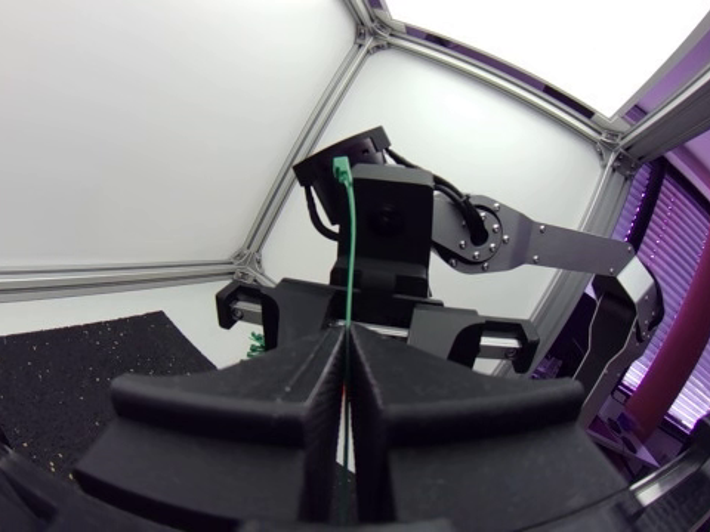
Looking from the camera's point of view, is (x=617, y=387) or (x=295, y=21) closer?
(x=295, y=21)

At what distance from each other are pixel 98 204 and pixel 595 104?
0.992 m

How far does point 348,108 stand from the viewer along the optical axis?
2.642 ft

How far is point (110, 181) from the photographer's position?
0.428 metres

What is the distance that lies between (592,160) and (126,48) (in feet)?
3.126

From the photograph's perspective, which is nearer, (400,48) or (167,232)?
(167,232)

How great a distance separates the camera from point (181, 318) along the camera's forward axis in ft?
1.856

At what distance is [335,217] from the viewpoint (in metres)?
0.218

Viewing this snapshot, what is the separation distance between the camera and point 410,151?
2.514ft

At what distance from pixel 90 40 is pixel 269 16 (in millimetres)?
356

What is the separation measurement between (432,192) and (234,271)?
782mm

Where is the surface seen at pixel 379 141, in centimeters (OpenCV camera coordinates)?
(1.6, -8.1, 20.8)

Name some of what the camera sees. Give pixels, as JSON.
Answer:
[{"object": "tie", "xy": [352, 254]}]

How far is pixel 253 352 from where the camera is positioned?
46.3 centimetres

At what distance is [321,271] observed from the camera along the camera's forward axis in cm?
85.2

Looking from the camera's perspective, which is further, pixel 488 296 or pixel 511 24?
pixel 488 296

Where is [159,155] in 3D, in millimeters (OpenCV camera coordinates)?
(-344, -188, 493)

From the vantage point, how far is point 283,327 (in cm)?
13.1
